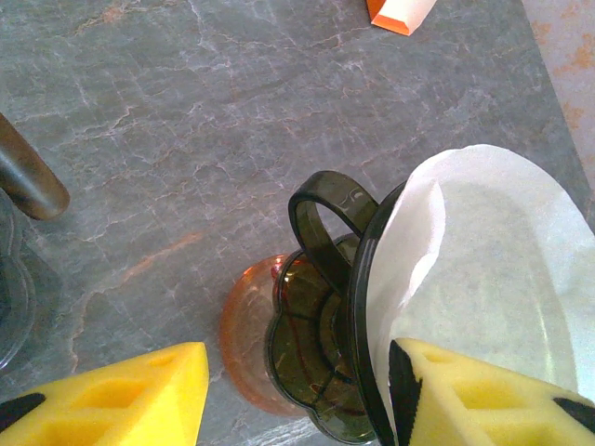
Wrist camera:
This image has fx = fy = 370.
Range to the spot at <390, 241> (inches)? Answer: Approx. 3.8 in.
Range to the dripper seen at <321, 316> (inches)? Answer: Approx. 6.7 in.
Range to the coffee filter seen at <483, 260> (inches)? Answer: Approx. 5.4 in.
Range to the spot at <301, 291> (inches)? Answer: Approx. 6.7 in.
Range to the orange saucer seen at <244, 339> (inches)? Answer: Approx. 9.4 in.
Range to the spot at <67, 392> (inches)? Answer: Approx. 2.6 in.
